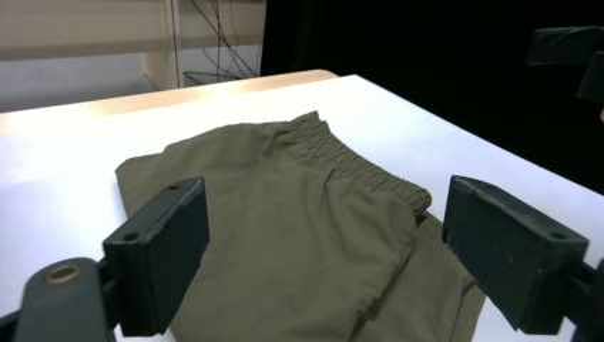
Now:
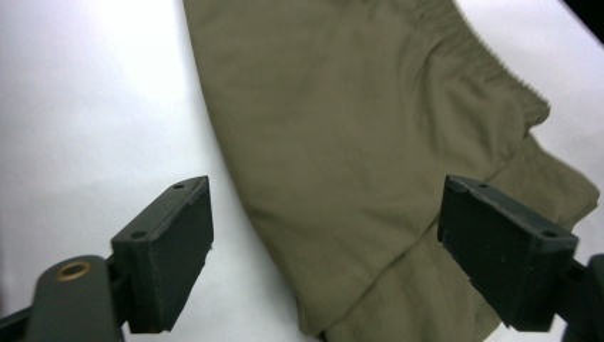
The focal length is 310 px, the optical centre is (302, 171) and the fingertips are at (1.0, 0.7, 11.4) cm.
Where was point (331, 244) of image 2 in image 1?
out of view
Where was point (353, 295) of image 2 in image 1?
out of view
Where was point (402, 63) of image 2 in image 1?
[306, 196]
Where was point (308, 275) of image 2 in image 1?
out of view
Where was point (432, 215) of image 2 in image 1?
[355, 317]
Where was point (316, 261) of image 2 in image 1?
out of view
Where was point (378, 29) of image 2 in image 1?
[282, 175]
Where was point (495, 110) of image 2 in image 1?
[383, 210]
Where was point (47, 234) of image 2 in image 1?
out of view
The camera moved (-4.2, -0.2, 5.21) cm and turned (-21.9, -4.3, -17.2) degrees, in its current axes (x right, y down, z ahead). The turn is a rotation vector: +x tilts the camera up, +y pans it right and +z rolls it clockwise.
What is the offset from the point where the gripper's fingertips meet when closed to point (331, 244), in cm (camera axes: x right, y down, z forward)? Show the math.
Same point in image 1: out of view, so can't triangulate
Depth by eye ≈ 16.6 cm
Right of the camera = (x - centre x) × depth / focal length = (331 - 302) × 16.6 / 310 = 1.6 cm
Down from the camera = (y - centre y) × depth / focal length = (244 - 171) × 16.6 / 310 = 3.9 cm
Offset = (right, down, depth) - fingertips = (1.6, 3.9, 16.6) - (1.0, 0.7, 11.4) = (0.6, 3.2, 5.2) cm
Between the fingers? no
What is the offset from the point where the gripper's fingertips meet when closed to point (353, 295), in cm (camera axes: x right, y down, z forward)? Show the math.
Same point in image 1: out of view, so can't triangulate
Depth by eye ≈ 15.4 cm
Right of the camera = (x - centre x) × depth / focal length = (353 - 302) × 15.4 / 310 = 2.5 cm
Down from the camera = (y - centre y) × depth / focal length = (295 - 171) × 15.4 / 310 = 6.2 cm
Offset = (right, down, depth) - fingertips = (2.5, 6.2, 15.4) - (1.0, 0.7, 11.4) = (1.5, 5.5, 4.0) cm
Between the fingers? no
